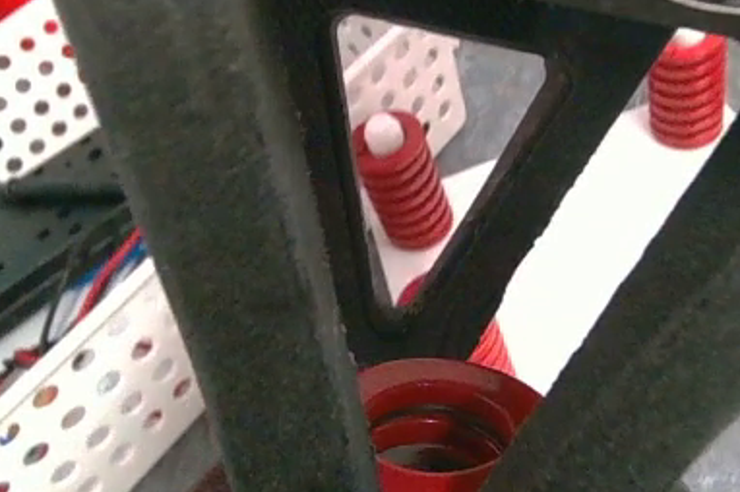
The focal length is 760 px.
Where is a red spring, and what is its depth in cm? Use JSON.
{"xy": [690, 72], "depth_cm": 29.8}
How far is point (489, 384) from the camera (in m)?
0.095
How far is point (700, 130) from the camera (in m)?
0.317
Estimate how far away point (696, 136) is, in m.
0.319
